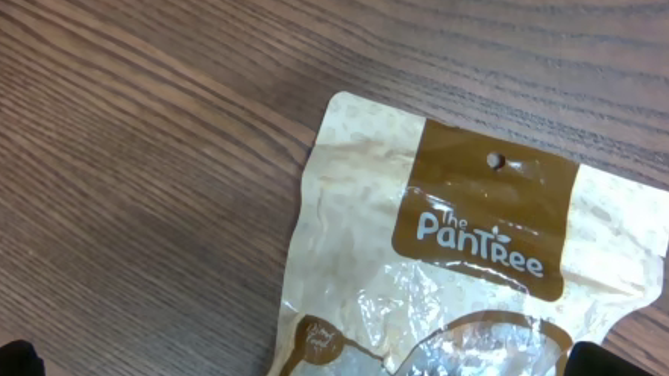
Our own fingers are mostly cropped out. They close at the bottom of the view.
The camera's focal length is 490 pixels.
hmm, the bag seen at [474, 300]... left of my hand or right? Easy: right.
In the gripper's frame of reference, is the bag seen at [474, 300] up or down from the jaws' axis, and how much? You'd move 51 millimetres down.
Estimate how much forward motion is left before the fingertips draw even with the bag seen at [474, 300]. About 87 millimetres, forward only.
